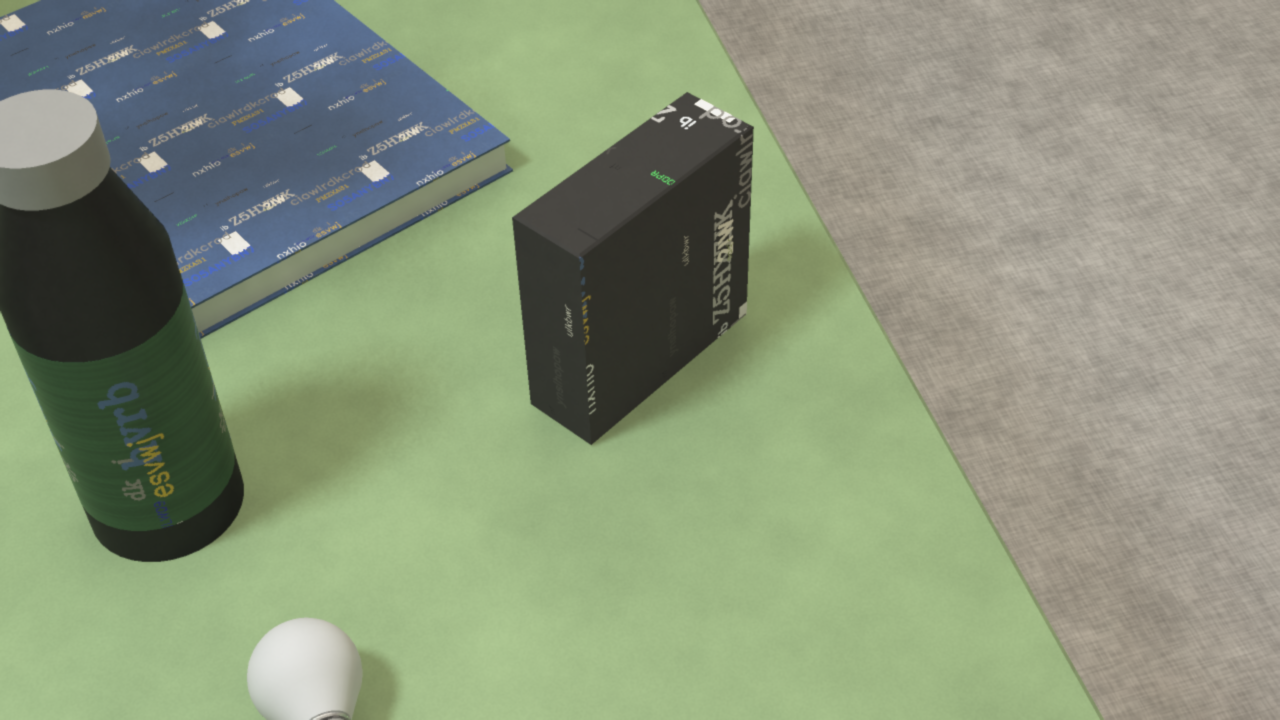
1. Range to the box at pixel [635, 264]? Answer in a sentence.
The estimated depth of the box at pixel [635, 264] from the camera is 47.7cm.
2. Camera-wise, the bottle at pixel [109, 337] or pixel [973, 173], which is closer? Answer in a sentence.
Of the bottle at pixel [109, 337] and pixel [973, 173], nearest the camera position is the bottle at pixel [109, 337].
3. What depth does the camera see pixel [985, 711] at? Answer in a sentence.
The camera sees pixel [985, 711] at a depth of 44.3cm.
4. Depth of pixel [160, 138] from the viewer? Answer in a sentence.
From the viewpoint of this photo, pixel [160, 138] is 59.4cm away.
